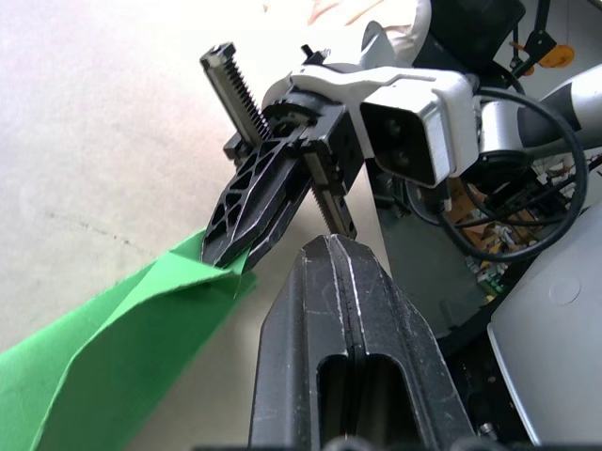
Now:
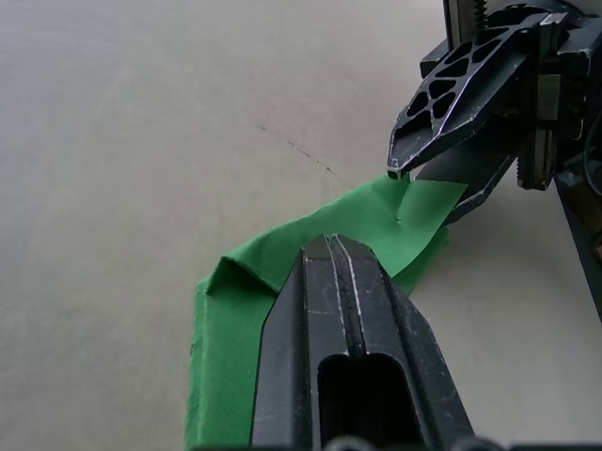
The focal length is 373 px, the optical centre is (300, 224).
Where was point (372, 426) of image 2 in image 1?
on the gripper
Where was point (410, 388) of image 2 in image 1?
on the gripper
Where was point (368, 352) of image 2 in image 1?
on the gripper
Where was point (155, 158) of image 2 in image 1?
out of view
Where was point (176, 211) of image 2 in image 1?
out of view
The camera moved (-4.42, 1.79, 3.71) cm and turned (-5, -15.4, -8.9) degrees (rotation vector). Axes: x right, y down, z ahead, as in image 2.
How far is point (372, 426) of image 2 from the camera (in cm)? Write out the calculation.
Same point in image 1: it moves with the camera, so can't triangulate
Estimated depth: about 5.9 cm
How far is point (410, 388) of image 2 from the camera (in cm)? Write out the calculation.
Same point in image 1: it moves with the camera, so can't triangulate
Estimated depth: about 5.5 cm
